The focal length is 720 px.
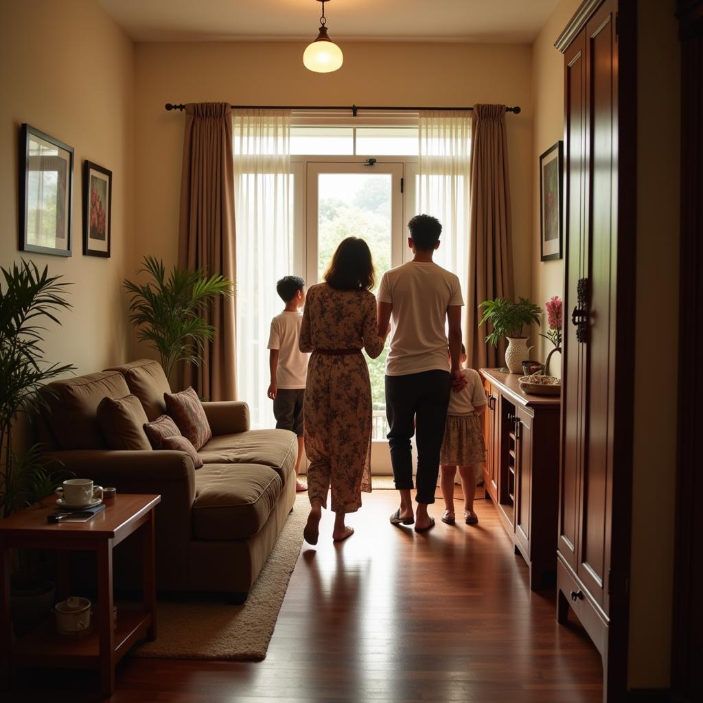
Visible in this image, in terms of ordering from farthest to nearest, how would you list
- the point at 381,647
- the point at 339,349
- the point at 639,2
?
the point at 339,349 → the point at 381,647 → the point at 639,2

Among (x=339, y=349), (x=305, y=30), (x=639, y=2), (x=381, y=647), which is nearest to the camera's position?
(x=639, y=2)

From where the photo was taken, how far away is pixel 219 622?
2.85m

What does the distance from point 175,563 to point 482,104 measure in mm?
3776

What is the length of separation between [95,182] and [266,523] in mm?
2384

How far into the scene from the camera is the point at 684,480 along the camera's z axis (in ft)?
7.25

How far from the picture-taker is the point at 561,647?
2.66 meters

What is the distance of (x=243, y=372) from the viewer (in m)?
5.25

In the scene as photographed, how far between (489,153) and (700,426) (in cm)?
335

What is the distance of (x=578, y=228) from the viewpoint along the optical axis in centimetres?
266

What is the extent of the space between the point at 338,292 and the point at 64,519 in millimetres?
1686

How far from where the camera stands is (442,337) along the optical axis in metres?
3.80

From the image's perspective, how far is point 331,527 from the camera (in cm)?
412

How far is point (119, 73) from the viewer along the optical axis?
4840mm

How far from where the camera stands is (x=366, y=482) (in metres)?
3.69

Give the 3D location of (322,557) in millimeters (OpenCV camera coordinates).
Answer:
(-148, 1043, 3629)

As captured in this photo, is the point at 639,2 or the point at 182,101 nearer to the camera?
the point at 639,2

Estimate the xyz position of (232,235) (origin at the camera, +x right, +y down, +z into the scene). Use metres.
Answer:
(-0.85, -0.83, 5.09)

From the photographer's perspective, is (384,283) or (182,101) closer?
(384,283)

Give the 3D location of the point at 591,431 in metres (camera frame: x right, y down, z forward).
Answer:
(0.83, 0.28, 2.49)

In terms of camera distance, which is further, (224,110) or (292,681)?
(224,110)

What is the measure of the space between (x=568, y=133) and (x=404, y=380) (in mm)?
1524

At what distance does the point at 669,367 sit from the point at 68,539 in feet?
6.54
